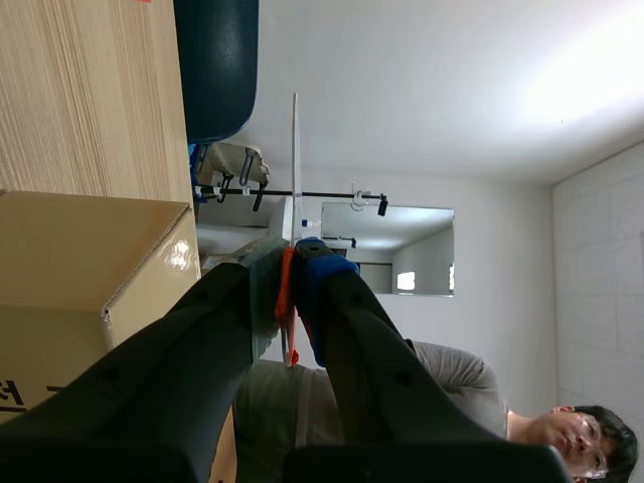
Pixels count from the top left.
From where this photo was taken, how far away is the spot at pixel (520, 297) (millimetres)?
2465 millimetres.

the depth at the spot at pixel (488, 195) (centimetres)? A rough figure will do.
254 centimetres.

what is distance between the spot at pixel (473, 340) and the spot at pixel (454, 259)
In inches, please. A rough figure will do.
21 inches.

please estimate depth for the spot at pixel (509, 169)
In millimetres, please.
2333 millimetres.

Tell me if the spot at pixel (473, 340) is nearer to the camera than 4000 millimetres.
Yes.

